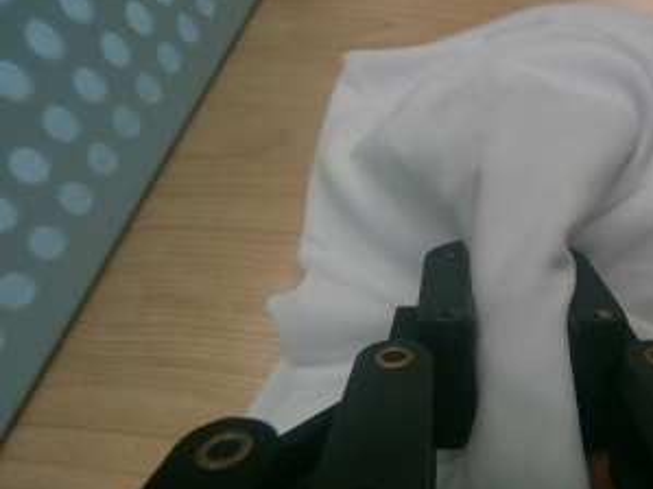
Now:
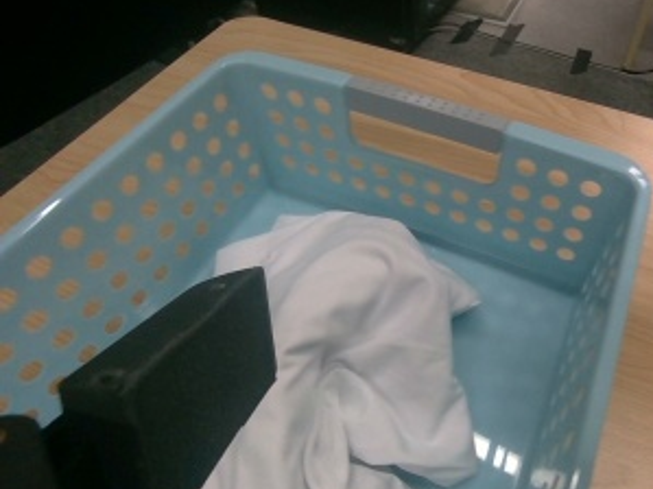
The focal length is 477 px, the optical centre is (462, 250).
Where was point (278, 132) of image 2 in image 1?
out of view
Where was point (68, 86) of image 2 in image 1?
out of view
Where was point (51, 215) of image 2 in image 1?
out of view
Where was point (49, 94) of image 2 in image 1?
out of view
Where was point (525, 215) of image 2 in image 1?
out of view
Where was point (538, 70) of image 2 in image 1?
out of view
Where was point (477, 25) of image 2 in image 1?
out of view
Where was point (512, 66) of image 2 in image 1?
out of view
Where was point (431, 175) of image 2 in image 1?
out of view
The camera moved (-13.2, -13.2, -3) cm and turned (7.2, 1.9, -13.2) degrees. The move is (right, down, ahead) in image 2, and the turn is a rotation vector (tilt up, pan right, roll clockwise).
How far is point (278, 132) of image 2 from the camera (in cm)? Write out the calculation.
In image 1: out of view, so can't triangulate
Depth by eye ≈ 25.7 cm
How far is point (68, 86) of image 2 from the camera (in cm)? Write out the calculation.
In image 1: out of view, so can't triangulate
Depth by eye ≈ 104.8 cm
